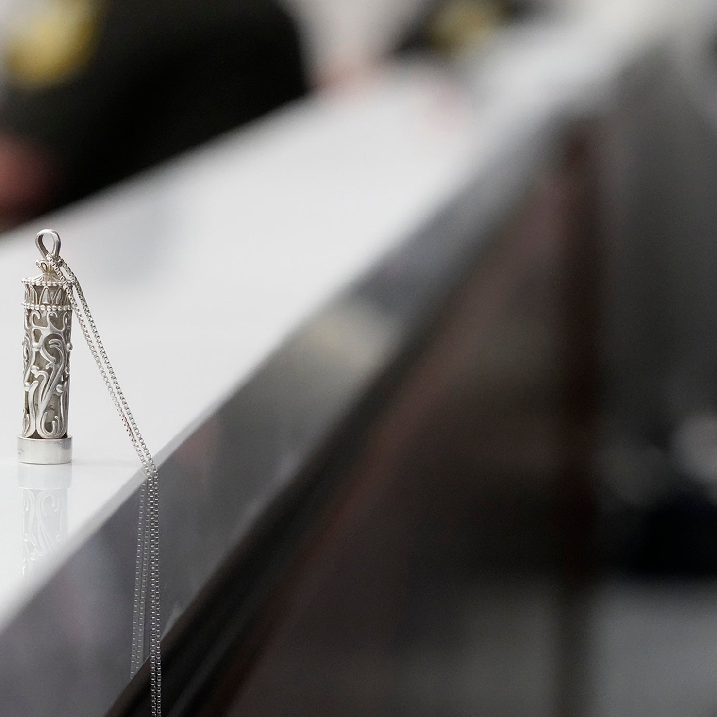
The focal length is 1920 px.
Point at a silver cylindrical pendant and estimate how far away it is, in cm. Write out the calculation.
Position in the image: (45, 365)
Edge pixels: (45, 460), (47, 230)
Size in the image = sqrt((47 - 45)^2 + (460 - 230)^2) = 230 px
True size: about 4.4 cm
Depth = focal length * true size / size in the image = 1920 * 4.4 / 230 = 36.7 cm
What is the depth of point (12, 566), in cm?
31.4
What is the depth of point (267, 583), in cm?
43.9
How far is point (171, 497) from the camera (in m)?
0.365
